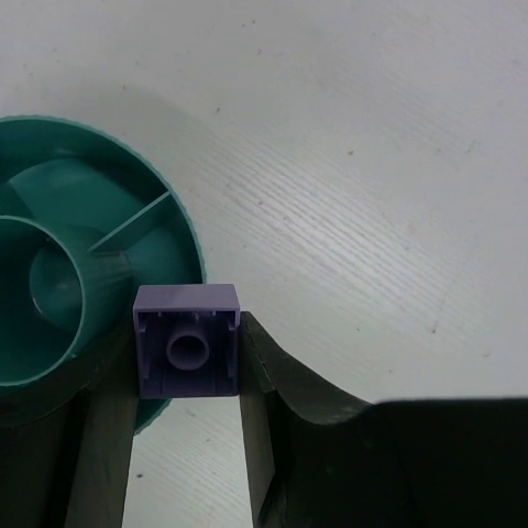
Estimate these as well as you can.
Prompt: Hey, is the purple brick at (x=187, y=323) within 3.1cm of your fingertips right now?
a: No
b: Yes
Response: b

